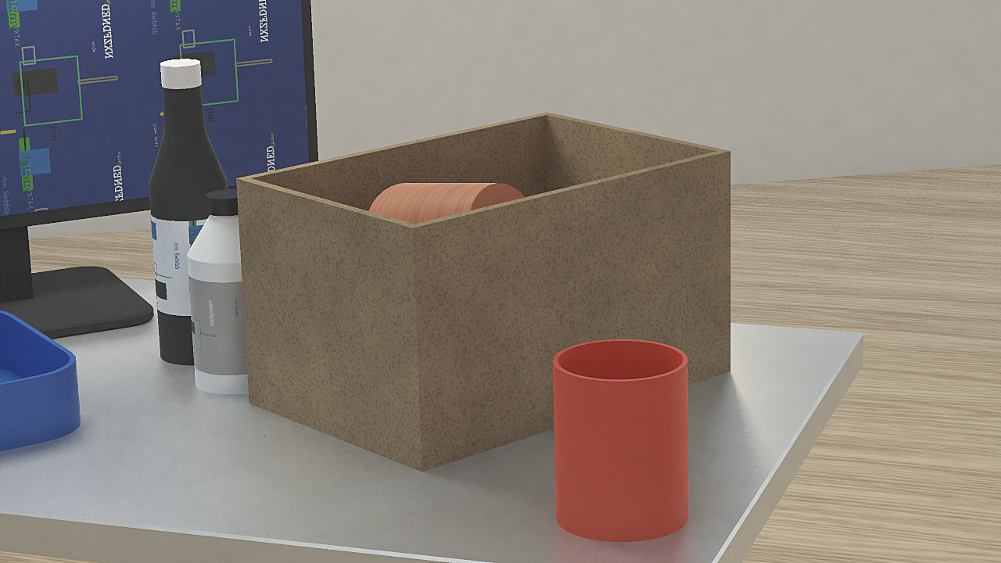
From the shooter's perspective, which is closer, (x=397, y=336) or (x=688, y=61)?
(x=397, y=336)

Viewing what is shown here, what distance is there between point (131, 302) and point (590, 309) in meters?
0.472

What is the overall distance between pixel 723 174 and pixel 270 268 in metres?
0.338

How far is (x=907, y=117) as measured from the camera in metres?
4.953

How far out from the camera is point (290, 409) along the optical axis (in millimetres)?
1731

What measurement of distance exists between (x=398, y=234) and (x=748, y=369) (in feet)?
1.161

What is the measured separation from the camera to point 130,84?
1.995m

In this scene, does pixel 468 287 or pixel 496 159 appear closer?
pixel 468 287

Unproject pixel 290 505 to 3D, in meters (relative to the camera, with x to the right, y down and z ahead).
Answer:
(-0.137, 0.146, 1.572)

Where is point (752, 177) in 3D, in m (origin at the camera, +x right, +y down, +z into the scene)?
(0.514, -0.213, 4.918)

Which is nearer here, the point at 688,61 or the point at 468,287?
the point at 468,287

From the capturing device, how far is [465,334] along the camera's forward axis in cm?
162.7

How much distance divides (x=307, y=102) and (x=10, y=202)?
0.880ft

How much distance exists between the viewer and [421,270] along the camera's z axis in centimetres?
158.9

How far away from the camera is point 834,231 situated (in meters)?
4.541

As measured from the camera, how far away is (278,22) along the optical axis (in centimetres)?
203.7

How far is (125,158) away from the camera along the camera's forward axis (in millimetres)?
2009
